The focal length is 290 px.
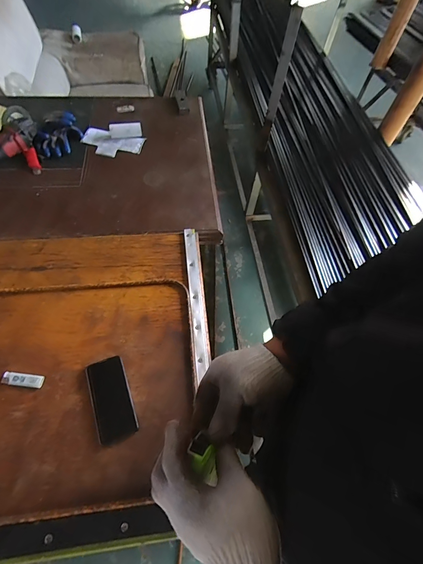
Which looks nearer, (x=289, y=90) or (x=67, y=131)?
(x=67, y=131)

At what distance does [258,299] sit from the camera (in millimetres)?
1566

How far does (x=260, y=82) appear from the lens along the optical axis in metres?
1.709

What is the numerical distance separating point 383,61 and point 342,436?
7.210 ft

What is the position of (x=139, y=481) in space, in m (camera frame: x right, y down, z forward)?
(-0.127, 0.352, 0.510)

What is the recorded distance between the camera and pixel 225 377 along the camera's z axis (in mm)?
374

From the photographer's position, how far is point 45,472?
516 mm

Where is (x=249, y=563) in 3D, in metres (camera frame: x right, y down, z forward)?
(0.035, 0.253, 0.261)

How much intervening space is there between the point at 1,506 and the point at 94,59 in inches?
92.11

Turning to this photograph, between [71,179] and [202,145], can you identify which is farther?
[202,145]

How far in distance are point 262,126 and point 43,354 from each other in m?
1.495

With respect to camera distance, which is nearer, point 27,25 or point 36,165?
point 36,165

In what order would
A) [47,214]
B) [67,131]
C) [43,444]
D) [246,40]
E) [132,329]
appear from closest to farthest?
[43,444], [132,329], [47,214], [67,131], [246,40]

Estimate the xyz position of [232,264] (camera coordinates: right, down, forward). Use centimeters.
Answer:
(12.3, -10.1, 168.1)

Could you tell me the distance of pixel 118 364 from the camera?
24.34 inches

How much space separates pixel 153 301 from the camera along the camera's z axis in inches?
27.62

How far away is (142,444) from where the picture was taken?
0.544 m

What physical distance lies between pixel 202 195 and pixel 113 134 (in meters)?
0.401

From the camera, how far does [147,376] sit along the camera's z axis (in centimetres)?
61.1

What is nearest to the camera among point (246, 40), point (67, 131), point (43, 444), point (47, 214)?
point (43, 444)

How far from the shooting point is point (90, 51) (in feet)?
6.115

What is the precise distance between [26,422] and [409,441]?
0.629 m

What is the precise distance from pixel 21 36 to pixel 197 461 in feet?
6.758
